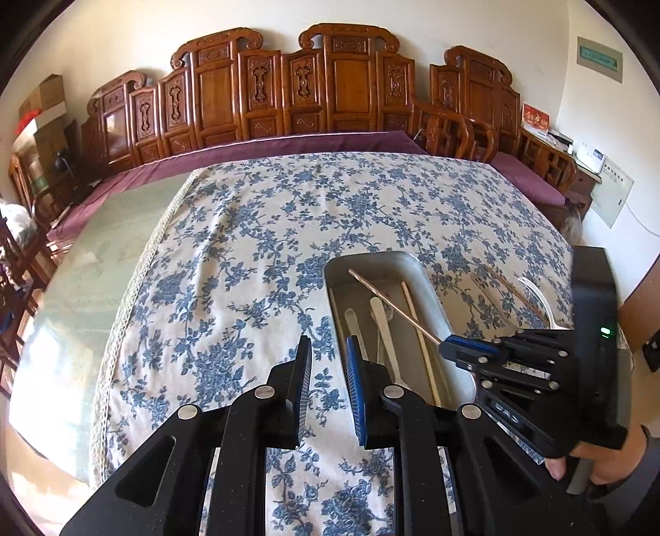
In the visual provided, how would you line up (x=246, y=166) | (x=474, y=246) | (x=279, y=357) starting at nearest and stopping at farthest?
1. (x=279, y=357)
2. (x=474, y=246)
3. (x=246, y=166)

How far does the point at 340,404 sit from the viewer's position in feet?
0.791

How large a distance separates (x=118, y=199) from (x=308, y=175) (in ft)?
2.054

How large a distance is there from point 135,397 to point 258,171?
54.6 cm

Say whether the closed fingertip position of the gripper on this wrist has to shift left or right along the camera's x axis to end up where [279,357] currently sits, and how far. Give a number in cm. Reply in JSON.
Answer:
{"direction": "left", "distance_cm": 5.7}

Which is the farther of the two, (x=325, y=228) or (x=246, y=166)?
(x=246, y=166)

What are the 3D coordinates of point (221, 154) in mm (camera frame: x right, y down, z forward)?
(-505, -589, 1002)

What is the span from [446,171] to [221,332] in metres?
0.690

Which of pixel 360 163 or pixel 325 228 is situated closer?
pixel 325 228

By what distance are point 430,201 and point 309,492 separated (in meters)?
0.548

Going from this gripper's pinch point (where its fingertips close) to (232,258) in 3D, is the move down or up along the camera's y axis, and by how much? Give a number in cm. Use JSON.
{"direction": "up", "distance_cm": 7.0}

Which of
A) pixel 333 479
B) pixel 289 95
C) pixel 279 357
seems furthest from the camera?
pixel 289 95

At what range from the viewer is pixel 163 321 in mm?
298

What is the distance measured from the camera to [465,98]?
3.397ft

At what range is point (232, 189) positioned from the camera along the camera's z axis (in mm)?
533

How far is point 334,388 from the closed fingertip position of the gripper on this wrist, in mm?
146

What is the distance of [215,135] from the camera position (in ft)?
3.574

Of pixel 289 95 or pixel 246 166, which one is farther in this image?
pixel 289 95

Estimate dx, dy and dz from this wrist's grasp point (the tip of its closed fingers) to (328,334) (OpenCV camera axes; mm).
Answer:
(0, 29, 166)

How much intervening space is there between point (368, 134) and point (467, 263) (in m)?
1.032

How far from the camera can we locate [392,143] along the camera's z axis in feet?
3.398

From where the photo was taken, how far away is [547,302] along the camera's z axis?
29.5cm

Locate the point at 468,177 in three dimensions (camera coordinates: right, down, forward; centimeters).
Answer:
(40.4, -30.1, 61.3)

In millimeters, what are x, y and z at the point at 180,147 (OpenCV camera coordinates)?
(-825, -737, 1089)

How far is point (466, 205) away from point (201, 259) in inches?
21.75

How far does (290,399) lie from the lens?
0.079 metres

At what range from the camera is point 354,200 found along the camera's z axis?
492mm
